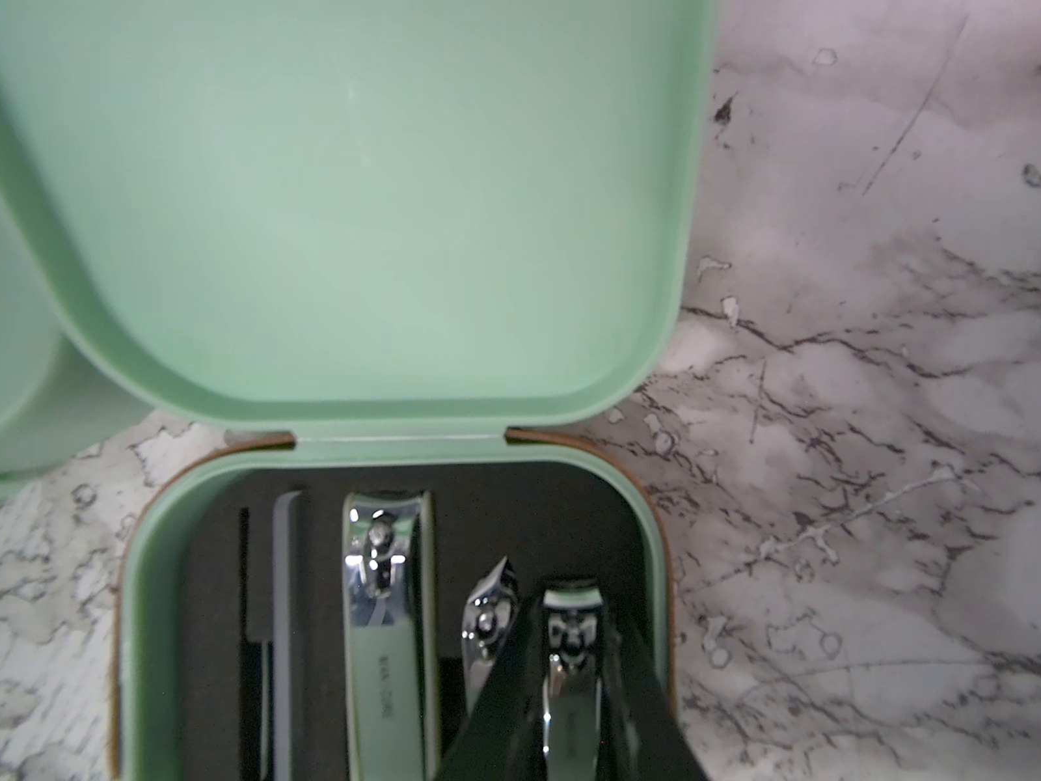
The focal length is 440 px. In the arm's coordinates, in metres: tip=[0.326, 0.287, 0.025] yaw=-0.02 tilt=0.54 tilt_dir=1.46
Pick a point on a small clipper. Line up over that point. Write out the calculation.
Small clipper: at (570, 600)
Spot straight below the gripper: (574, 601)
Gap right in the image ≈ -0.002 m
Gap up in the image ≈ 0.010 m
Image right, in the arm's axes = (cos(yaw), sin(yaw)) = (cos(-0.02), sin(-0.02)) = (1.000, -0.020)
Image up, in the arm's axes = (-sin(yaw), cos(yaw)) = (0.020, 1.000)
Move = gap right × image right + gap up × image up = -0.002 × (1.000, -0.020) + 0.010 × (0.020, 1.000) = (-0.002, 0.010) m
Target = tip + move = (0.326, 0.287) + (-0.002, 0.010) = (0.324, 0.297) m
Distance to move = √((-0.002)² + 0.010²) = 0.010 m
Lined up to begin with (within 0.02 m)? 0.010 < 0.02, so yes
